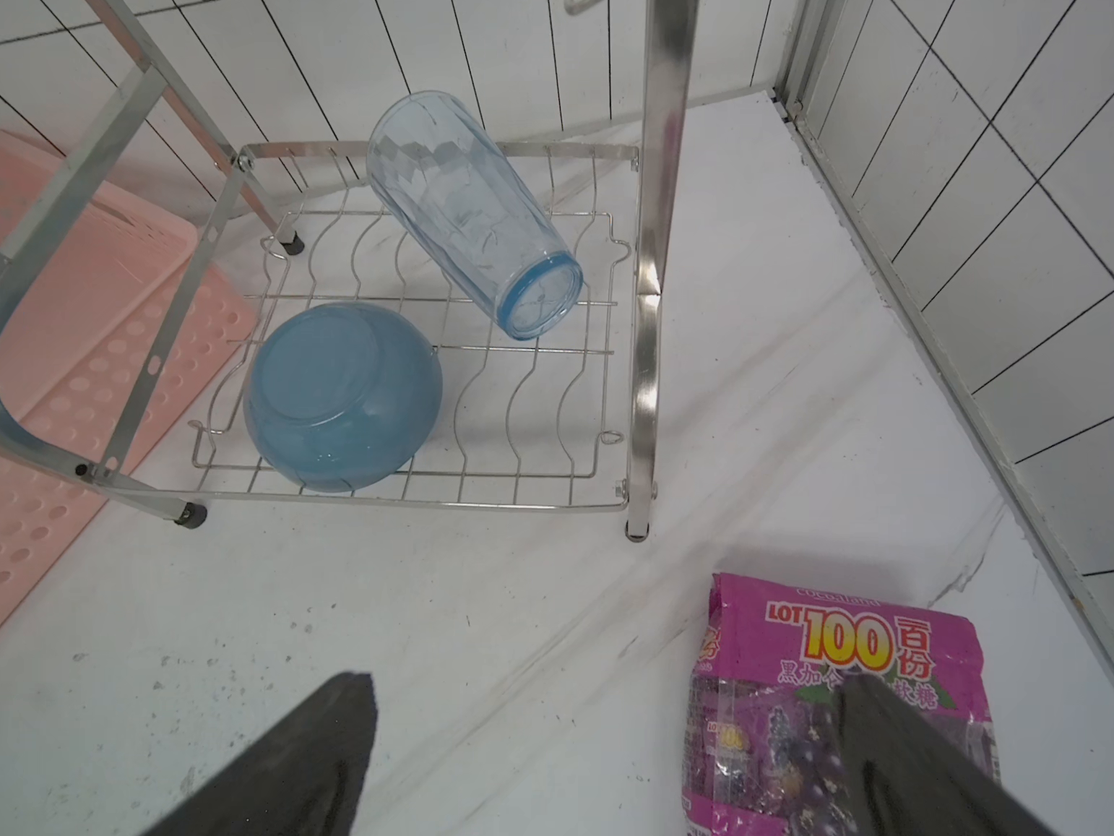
For the blue bowl @ (344,394), the width is 0.103 m.
In this image, the depth of the purple packet @ (831,640) is roughly 0.245 m.
The scene depth at the blue bowl @ (344,394) is 0.265 m.
